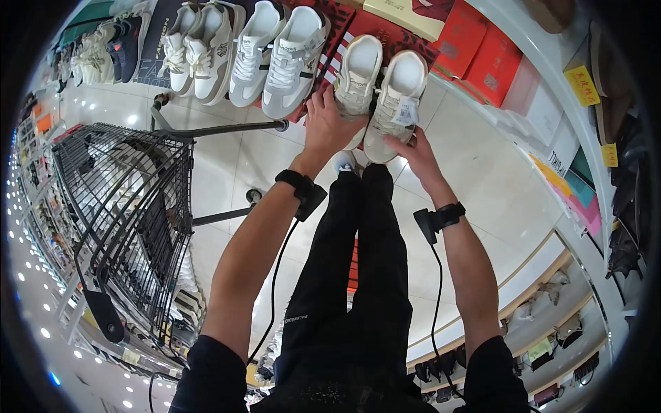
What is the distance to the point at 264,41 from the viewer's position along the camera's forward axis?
295mm

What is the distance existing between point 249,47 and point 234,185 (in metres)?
0.98

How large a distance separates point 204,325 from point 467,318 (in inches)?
15.83

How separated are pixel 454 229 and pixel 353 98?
0.973ft

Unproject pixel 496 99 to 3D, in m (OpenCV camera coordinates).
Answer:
(0.563, -0.360, 0.480)

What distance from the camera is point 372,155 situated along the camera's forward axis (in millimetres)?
439

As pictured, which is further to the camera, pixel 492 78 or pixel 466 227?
pixel 492 78

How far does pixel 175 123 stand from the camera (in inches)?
37.72

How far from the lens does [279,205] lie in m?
0.30

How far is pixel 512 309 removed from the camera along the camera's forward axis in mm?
1668

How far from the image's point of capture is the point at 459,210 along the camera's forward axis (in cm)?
32.9

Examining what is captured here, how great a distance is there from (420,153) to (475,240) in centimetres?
19.1

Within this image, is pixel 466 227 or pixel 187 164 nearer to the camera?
pixel 466 227

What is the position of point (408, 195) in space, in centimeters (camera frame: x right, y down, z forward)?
(41.0, -5.6, 105.3)

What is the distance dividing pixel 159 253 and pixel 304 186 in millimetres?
496

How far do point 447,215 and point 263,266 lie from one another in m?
0.32

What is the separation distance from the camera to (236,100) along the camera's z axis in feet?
1.30

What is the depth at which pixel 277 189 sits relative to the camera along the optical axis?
0.995 ft

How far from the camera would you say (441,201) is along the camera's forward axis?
345 mm

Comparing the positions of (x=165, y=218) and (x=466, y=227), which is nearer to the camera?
(x=466, y=227)

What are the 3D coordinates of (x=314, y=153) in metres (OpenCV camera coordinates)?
(-0.023, -0.080, 0.321)
